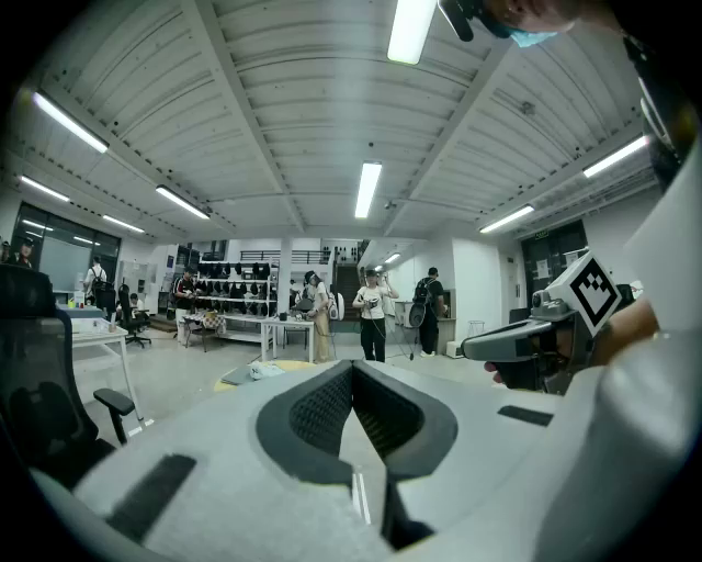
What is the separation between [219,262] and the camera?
329.0cm

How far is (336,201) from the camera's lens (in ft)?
9.849

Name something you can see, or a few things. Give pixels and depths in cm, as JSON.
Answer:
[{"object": "pouch", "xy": [261, 371], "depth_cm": 68.8}]

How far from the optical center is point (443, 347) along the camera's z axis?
2962 millimetres

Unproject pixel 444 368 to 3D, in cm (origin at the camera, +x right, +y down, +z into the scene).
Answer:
(153.8, 147.8, 231.0)

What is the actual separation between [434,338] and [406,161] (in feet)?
10.310

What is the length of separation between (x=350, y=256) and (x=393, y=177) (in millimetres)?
3180

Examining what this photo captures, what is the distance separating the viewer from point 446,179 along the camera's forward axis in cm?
215.5

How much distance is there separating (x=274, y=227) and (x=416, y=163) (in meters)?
3.569

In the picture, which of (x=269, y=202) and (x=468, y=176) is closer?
(x=468, y=176)

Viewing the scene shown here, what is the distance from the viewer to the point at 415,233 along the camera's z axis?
163.42 inches

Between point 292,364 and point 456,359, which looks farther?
point 456,359

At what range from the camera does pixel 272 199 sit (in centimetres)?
281.7

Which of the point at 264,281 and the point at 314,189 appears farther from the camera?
the point at 264,281

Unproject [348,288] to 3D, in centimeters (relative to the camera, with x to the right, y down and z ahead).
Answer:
(-8.3, 30.2, 505.3)

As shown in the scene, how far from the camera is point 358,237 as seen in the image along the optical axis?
161.12 inches

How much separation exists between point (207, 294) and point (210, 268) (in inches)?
24.84

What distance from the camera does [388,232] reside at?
384.0 cm
